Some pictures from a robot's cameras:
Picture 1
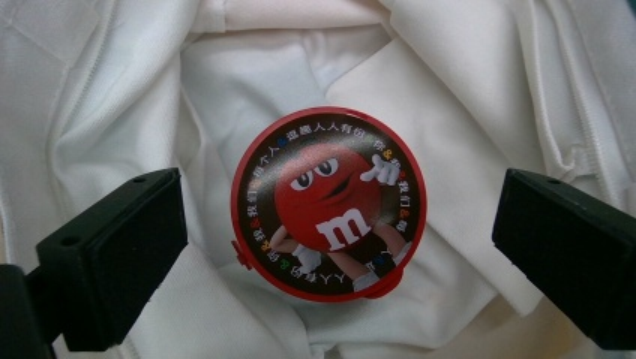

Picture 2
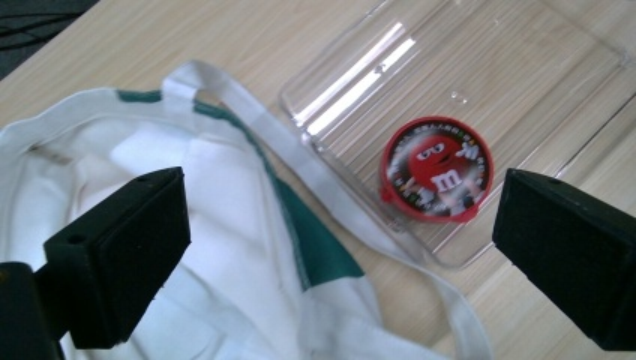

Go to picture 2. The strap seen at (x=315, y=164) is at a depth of 0.284 metres.
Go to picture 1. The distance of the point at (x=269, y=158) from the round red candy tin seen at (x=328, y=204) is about 0.024 metres.
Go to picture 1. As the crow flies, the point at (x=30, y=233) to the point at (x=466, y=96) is 0.186 metres.
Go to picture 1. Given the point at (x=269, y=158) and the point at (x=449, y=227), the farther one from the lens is the point at (x=449, y=227).
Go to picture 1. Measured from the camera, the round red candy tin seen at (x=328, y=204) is 0.103 metres away.
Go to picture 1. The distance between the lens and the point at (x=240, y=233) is 0.104 metres.
